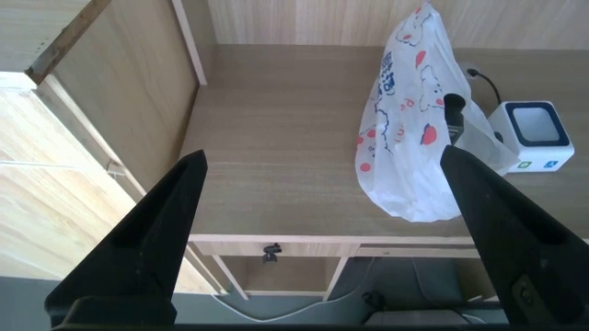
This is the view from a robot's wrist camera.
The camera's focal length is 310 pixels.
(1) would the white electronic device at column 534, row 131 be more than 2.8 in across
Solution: yes
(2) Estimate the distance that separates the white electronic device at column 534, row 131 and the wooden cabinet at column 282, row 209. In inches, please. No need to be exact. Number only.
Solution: 17
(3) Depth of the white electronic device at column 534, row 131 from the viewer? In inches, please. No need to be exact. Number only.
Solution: 20
